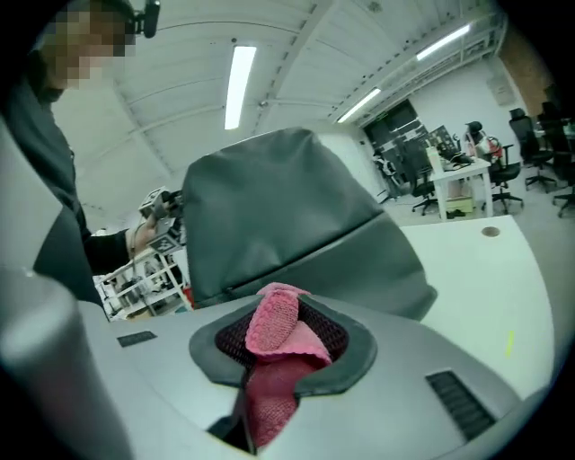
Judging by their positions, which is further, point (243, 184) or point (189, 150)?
point (189, 150)

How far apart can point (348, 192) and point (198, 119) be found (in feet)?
8.590

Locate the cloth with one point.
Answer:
(274, 333)

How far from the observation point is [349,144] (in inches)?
134.41

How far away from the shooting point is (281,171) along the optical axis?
20.9 centimetres

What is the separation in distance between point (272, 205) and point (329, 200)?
82mm

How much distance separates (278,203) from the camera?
0.191 meters

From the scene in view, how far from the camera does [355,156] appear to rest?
3.431 meters

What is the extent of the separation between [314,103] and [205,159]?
3465mm

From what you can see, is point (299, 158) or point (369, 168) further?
point (369, 168)

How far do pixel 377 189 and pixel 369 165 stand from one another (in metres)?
0.791

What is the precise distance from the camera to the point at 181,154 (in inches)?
83.94

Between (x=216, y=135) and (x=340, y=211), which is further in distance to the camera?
(x=216, y=135)

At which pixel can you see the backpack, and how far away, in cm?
(279, 206), 19.0 cm

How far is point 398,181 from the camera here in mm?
3285

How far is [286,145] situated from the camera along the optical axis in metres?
0.225

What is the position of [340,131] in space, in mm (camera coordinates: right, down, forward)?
(1652, -2807, 3333)

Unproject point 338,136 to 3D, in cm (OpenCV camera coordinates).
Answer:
(150.8, -256.4, 325.3)

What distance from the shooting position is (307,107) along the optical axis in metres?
2.414
